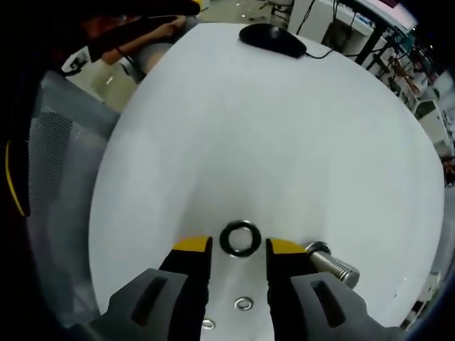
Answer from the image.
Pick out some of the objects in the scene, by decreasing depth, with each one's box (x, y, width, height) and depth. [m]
- black rubber ring: [220, 220, 42, 38], 0.122 m
- metal bolt: [306, 242, 54, 46], 0.099 m

